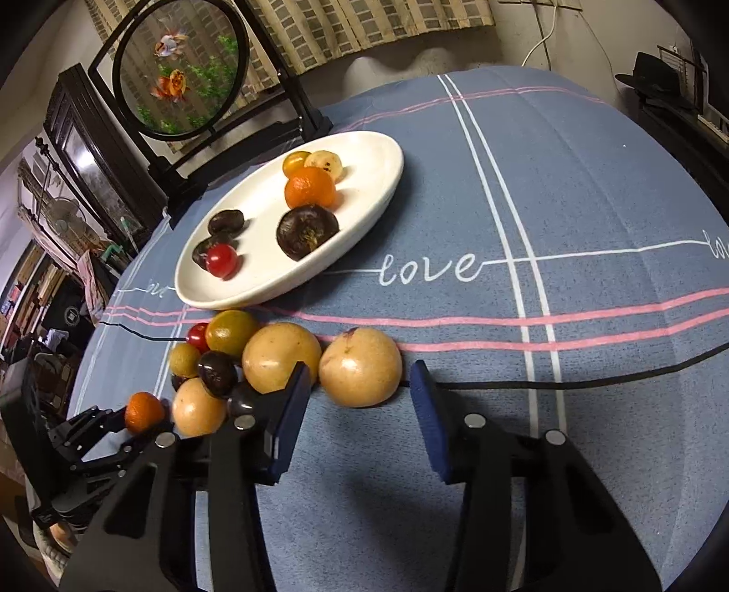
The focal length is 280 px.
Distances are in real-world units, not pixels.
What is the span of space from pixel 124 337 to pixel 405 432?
0.412 m

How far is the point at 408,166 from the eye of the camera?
240mm

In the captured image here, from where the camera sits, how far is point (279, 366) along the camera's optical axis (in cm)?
13.8

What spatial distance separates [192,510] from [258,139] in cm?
50.0

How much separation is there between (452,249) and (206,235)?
28.4cm

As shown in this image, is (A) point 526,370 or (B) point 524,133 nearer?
(A) point 526,370

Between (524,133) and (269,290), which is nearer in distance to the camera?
(269,290)

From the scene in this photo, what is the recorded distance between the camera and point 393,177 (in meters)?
0.187

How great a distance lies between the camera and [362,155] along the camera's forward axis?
0.269 metres

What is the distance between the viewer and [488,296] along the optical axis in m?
0.139

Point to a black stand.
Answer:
(182,68)

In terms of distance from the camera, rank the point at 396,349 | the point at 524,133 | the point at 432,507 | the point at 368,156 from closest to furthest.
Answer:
the point at 432,507 < the point at 396,349 < the point at 524,133 < the point at 368,156

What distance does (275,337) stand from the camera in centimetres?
14.3

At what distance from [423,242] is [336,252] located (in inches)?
2.29

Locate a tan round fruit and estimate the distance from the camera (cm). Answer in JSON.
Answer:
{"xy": [359, 367], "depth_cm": 12.2}

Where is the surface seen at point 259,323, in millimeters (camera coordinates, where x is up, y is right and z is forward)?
(-20, -76, 202)

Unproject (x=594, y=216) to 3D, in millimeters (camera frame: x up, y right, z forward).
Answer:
(52, 150, 127)

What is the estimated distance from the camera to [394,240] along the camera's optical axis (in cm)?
19.4

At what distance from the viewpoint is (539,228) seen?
144 mm
